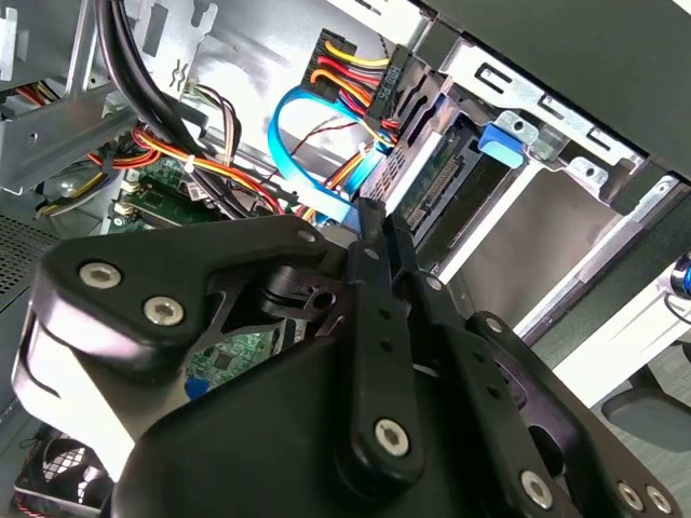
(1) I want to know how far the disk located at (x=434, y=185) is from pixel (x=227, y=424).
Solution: About 0.138 m.
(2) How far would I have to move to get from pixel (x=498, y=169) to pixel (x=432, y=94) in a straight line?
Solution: Estimated: 0.062 m.
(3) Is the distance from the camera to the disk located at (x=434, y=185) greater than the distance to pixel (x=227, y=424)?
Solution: Yes
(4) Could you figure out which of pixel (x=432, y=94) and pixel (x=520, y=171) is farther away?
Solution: The more distant is pixel (x=432, y=94).
